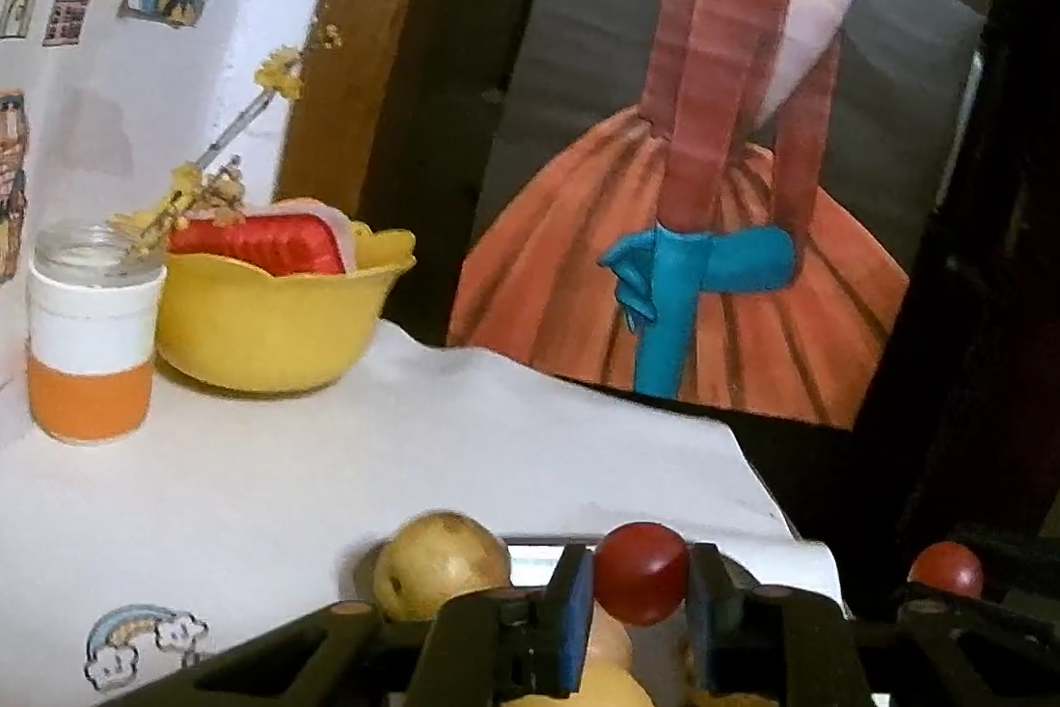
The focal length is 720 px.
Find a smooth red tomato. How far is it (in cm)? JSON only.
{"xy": [639, 561], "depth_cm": 15.8}
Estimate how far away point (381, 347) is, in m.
0.569
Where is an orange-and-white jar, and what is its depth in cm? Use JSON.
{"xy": [93, 296], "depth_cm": 27.8}
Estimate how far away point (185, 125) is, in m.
0.447
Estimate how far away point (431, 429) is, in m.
0.466
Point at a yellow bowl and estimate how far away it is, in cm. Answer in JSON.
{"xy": [237, 326], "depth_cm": 37.4}
